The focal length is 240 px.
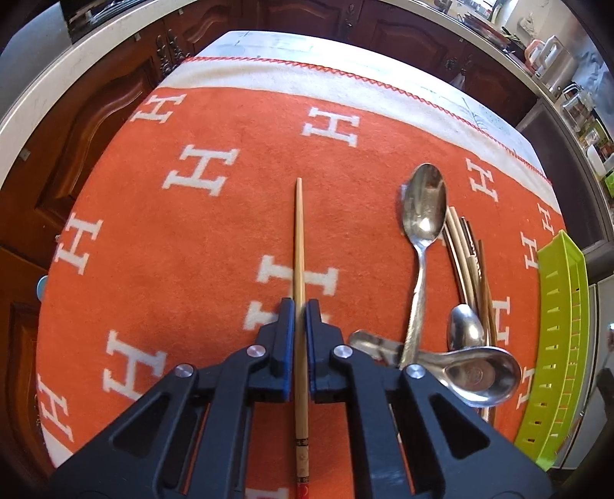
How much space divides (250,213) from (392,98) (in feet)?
0.688

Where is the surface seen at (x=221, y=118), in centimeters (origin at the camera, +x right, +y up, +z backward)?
(-6.8, 10.5, -17.5)

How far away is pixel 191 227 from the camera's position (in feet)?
0.452

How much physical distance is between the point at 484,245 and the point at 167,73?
1.731ft

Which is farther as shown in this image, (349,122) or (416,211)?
(349,122)

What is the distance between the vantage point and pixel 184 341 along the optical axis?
0.113 m

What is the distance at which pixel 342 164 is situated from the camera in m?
0.169

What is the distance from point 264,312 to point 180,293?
5.1 cm

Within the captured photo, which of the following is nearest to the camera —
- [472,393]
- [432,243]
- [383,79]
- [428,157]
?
[472,393]

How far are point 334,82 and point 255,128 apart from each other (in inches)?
4.63

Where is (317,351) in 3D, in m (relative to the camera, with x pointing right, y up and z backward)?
(0.007, -0.043, -0.085)

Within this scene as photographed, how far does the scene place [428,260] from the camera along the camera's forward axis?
0.490 ft

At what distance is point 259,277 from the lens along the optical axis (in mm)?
132

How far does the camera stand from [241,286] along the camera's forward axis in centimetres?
12.9

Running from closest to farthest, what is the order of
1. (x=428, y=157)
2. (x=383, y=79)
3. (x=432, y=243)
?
(x=432, y=243) → (x=428, y=157) → (x=383, y=79)

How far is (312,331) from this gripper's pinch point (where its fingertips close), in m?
0.033

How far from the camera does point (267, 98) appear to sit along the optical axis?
0.191m

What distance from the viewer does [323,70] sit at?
0.223 metres

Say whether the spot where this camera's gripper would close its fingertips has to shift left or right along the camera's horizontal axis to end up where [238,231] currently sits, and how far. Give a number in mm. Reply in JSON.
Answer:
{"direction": "left", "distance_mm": 37}

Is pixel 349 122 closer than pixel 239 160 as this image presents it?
No

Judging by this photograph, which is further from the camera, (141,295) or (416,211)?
(416,211)

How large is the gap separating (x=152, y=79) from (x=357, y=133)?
36.5 centimetres

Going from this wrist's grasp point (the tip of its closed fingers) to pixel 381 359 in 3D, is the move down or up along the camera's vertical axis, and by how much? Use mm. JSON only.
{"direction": "down", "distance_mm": 34}

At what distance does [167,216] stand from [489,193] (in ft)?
0.967

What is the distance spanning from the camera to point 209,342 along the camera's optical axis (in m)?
0.115

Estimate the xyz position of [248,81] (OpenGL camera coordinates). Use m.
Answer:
(-0.055, 0.165, -0.200)

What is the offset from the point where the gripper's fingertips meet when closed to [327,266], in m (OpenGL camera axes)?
(0.016, 0.020, -0.009)
